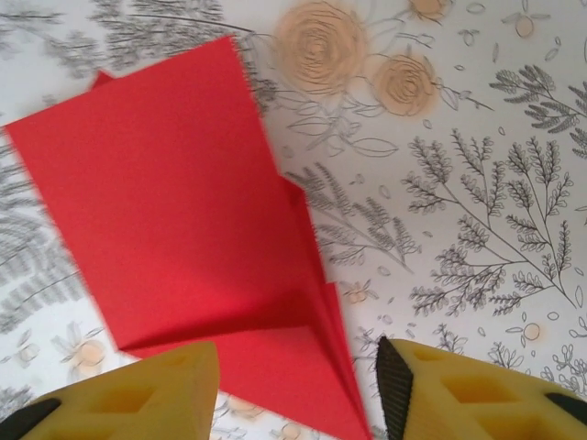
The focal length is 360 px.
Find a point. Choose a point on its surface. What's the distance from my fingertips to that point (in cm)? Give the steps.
Where the fingertips would meet: at (300, 356), depth ≈ 9.3 cm
Point: at (353, 416), depth ≈ 16.6 cm
Forward = object depth - fingertip depth = 16.6 - 9.3 = 7.3 cm
Right of the fingertips ≈ 2.6 cm
Down from the fingertips ≈ 5.6 cm
Straight-line distance = √(forward² + right² + down²) = √(7.3² + 2.6² + 5.6²) = 9.6 cm
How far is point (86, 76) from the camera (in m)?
0.144
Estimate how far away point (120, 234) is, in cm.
14.0
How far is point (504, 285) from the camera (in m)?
0.177
